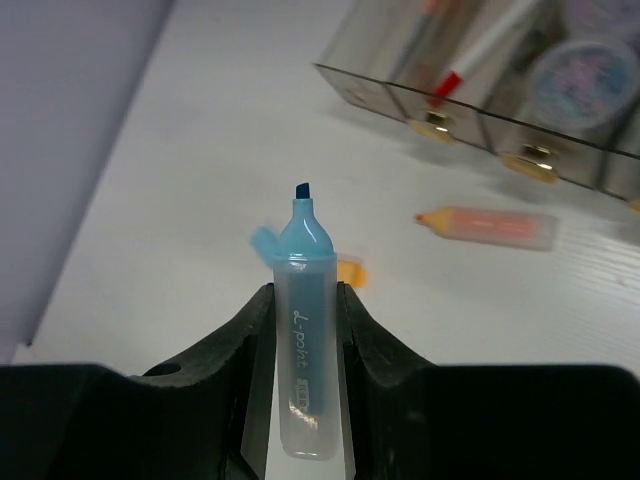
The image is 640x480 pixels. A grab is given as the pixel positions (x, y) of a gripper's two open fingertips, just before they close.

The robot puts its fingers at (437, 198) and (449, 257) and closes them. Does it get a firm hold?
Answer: Yes

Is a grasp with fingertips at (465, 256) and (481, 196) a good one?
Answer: Yes

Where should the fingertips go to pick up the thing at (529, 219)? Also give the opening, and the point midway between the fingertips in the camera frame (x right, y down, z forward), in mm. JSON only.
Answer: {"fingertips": [[475, 255], [486, 198]], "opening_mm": 46, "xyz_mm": [122, -12, 301]}

